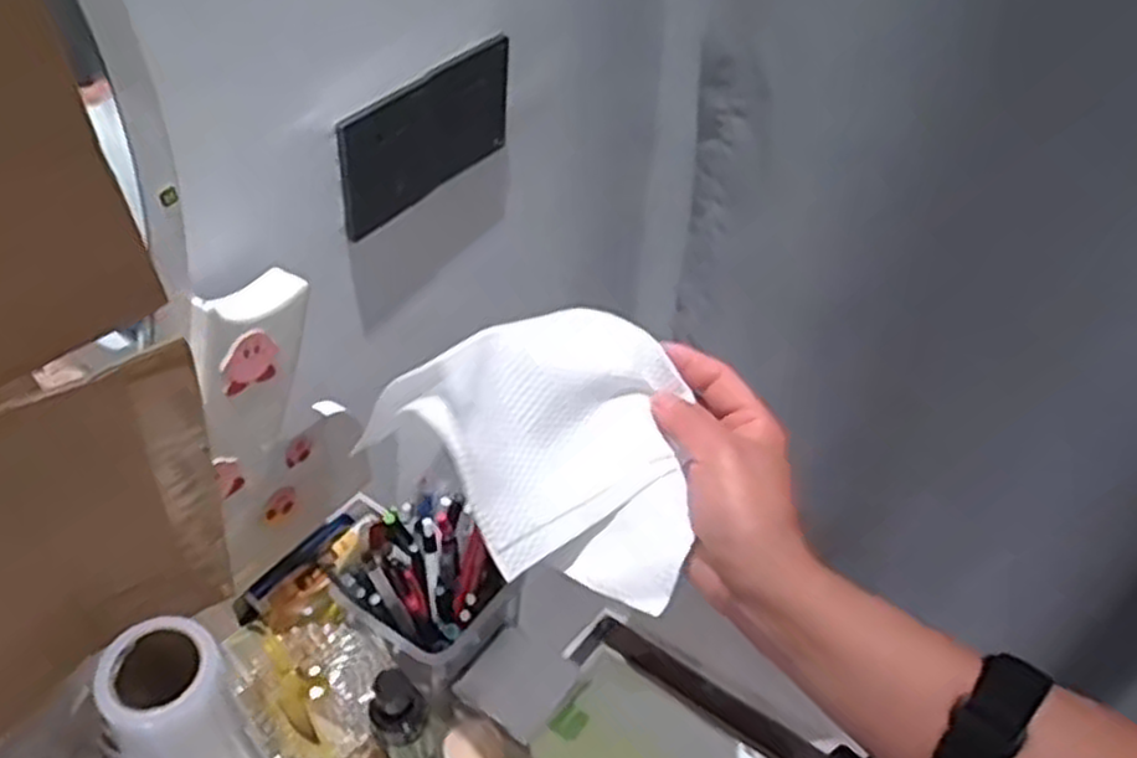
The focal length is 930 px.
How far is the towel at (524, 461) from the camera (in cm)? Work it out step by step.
Endpoints: (357, 451), (674, 451)
Actual size ≈ 15.7 cm
Apparent size = 674 - 357 = 317 px
Distance = focal length · actual size / apparent size = 930 · 15.7 / 317 = 46.1 cm
